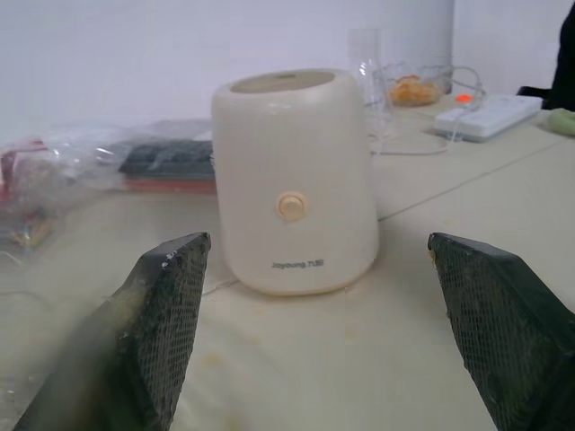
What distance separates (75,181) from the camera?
464 mm

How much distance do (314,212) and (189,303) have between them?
171 millimetres

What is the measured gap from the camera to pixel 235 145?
9.51 inches

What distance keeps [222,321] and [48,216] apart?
316 millimetres

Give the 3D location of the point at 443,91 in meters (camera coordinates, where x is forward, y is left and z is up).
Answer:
(0.754, -0.335, 0.273)

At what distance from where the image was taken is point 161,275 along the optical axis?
0.07 meters

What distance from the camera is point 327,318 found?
0.26 metres

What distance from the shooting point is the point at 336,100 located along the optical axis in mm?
238

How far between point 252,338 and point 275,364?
1.20 inches

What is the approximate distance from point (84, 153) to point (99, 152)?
0.02 m

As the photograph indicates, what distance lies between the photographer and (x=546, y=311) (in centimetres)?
6.0

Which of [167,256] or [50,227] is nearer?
[167,256]

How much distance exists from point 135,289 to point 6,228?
43.1 cm

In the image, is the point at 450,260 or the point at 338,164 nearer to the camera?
the point at 450,260

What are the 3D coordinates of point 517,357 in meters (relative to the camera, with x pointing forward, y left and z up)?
(0.064, -0.042, -0.026)

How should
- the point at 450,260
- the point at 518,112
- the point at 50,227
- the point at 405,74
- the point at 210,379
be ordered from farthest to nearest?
1. the point at 405,74
2. the point at 518,112
3. the point at 50,227
4. the point at 210,379
5. the point at 450,260

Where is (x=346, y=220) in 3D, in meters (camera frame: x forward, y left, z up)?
(0.260, -0.043, -0.002)

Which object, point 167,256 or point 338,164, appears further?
point 338,164

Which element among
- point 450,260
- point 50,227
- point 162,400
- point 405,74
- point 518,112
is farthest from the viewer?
point 405,74

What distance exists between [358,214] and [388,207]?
130mm

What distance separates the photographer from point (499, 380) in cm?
6.9

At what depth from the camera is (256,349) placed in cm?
24.1

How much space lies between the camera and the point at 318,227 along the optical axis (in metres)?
0.25
